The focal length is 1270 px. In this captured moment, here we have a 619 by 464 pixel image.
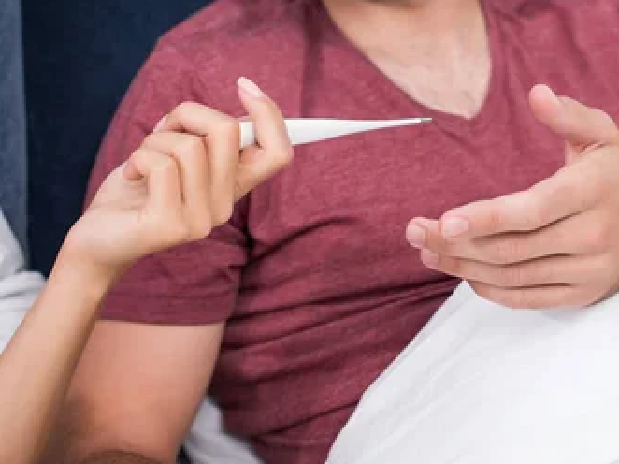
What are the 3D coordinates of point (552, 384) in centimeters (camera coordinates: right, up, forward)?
(19, -12, 100)

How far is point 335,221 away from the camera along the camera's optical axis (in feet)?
3.98

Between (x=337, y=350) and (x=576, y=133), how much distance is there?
35cm

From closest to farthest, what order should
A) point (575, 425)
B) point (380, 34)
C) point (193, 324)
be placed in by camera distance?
point (575, 425) < point (193, 324) < point (380, 34)

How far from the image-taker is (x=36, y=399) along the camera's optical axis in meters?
0.91

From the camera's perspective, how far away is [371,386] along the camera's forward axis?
114cm

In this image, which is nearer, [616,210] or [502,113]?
[616,210]

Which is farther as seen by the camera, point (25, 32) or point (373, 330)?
point (25, 32)

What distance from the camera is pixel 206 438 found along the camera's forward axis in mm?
1287

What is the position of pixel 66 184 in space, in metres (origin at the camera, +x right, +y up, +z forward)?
(-0.27, 0.05, 1.44)

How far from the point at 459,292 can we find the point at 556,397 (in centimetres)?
17

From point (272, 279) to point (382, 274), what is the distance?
0.11m

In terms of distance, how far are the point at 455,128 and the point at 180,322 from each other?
1.11 ft

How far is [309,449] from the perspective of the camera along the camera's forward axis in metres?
1.21

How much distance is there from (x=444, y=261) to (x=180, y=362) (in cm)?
32

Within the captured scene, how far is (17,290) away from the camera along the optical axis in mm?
1306

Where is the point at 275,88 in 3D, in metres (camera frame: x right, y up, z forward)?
(-0.03, 0.14, 1.25)

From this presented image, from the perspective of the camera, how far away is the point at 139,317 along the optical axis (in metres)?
1.15

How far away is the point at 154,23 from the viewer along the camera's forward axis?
1447mm

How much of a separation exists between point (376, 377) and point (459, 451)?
0.72 feet

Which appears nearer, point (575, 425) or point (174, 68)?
point (575, 425)

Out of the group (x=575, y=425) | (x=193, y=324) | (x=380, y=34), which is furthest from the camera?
(x=380, y=34)

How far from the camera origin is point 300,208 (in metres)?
1.20
